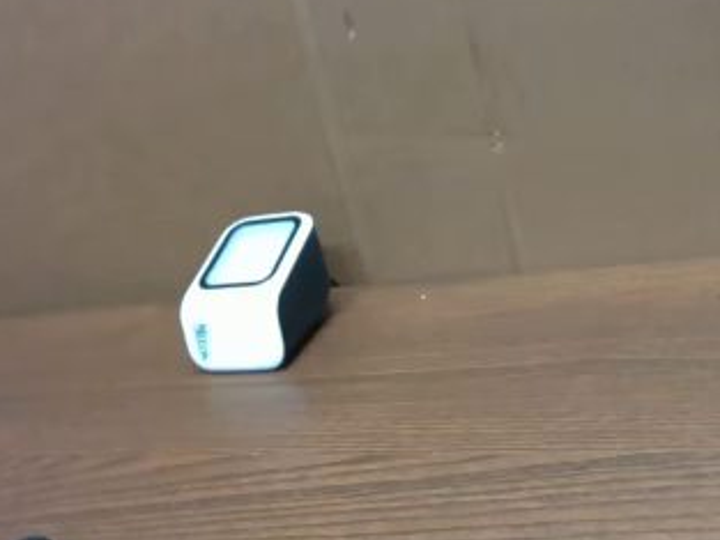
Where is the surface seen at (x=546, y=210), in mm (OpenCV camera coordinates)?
(157, -50, 612)

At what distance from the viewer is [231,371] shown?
609 mm

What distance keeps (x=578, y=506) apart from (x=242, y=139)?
469 millimetres

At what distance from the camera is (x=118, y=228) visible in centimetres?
80.9

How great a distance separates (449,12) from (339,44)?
3.87 inches

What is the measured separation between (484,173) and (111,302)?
1.497 ft

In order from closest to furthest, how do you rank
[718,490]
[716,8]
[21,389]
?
[718,490] → [716,8] → [21,389]

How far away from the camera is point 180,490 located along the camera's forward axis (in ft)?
1.541

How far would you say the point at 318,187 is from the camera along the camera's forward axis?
2.267 ft

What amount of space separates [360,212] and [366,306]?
87 millimetres

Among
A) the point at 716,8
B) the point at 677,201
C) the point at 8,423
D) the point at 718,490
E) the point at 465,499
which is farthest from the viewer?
the point at 8,423

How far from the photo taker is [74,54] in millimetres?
738

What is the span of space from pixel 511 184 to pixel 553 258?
7.3cm

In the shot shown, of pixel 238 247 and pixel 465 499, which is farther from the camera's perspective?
pixel 238 247

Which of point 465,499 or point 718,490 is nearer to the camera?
point 718,490

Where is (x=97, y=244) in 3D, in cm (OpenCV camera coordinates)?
(-27.1, -2.5, 83.0)

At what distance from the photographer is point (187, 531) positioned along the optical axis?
0.430 m

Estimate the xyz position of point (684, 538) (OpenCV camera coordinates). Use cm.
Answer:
(14.7, 12.2, 31.5)

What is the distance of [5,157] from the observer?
0.830 metres

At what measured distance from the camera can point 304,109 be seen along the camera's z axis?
26.14 inches

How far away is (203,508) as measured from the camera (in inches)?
17.61

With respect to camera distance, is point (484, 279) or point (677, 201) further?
point (484, 279)

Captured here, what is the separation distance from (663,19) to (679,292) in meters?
0.199
